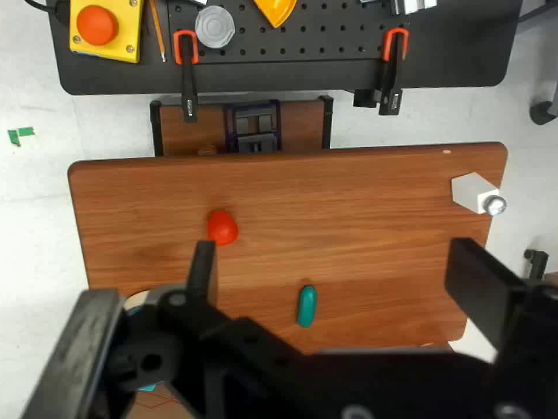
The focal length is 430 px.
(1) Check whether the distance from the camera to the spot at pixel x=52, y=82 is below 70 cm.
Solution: nope
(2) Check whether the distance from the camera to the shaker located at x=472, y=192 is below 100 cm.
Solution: yep
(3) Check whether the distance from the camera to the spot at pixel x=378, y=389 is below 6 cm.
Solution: nope
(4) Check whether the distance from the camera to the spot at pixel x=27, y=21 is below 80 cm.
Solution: nope
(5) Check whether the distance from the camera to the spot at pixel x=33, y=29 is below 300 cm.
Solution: yep
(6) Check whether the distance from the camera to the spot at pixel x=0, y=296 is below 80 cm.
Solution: nope
